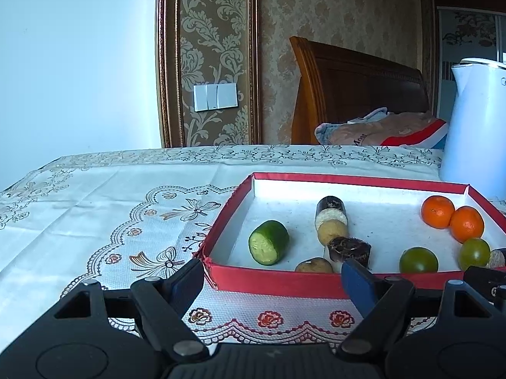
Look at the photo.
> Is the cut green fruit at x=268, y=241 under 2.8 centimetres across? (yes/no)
no
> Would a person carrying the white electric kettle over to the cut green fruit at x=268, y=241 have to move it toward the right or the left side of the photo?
left
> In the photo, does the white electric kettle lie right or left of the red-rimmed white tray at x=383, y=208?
right
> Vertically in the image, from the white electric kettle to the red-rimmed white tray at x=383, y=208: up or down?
down
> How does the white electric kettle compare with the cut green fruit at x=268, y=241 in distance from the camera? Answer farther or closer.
farther
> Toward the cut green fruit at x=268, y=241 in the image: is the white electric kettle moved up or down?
down
